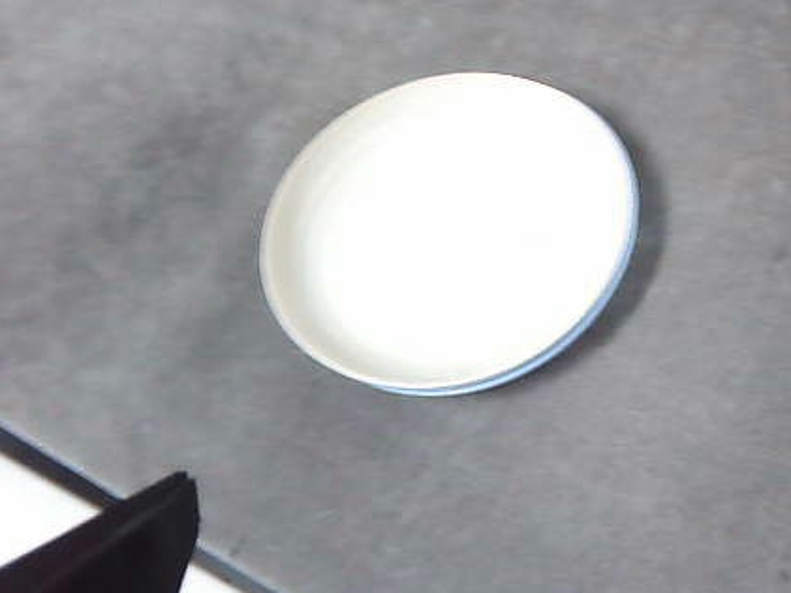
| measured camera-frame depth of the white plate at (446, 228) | 482 millimetres |
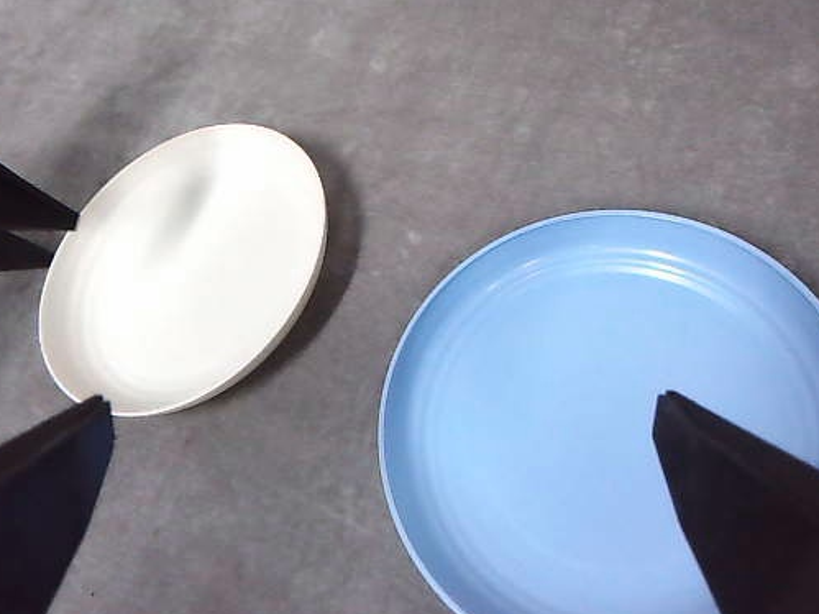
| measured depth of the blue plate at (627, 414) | 330 millimetres |
